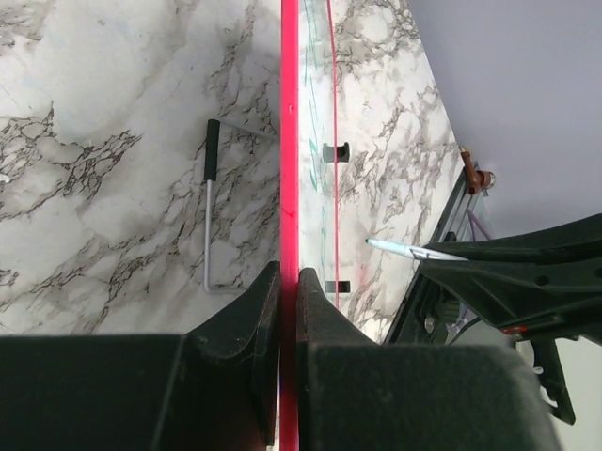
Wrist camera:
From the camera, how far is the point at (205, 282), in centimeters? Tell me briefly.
Seen from the camera, the point at (205, 282) lies at a depth of 30.6cm.
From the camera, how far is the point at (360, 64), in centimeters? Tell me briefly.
Seen from the camera, the point at (360, 64) lies at a depth of 50.1cm.
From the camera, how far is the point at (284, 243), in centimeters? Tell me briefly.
Seen from the camera, the point at (284, 243) lies at a depth of 12.8cm.
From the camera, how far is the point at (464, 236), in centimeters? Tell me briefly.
Seen from the camera, the point at (464, 236) lies at a depth of 73.0cm.
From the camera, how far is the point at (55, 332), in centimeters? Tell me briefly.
Seen from the camera, the point at (55, 332) lies at a depth of 22.8cm.
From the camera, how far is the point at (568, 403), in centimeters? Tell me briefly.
Seen from the camera, the point at (568, 403) lies at a depth of 103.0cm.
